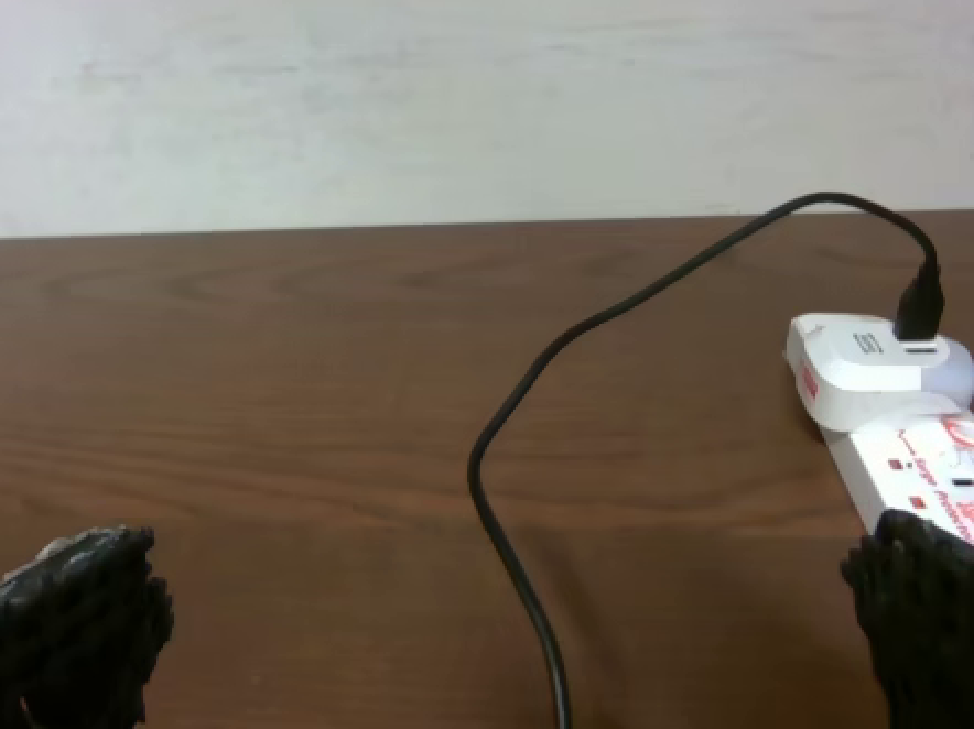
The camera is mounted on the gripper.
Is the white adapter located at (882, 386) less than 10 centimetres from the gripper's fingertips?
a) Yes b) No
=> b)
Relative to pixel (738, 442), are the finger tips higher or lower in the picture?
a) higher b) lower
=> b)
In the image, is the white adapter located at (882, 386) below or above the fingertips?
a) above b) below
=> a)
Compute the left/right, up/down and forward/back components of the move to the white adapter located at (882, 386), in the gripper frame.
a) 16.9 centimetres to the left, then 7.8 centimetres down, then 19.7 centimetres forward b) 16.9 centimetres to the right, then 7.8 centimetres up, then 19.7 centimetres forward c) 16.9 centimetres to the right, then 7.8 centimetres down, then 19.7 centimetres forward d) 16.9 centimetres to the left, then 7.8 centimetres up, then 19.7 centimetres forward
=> c)
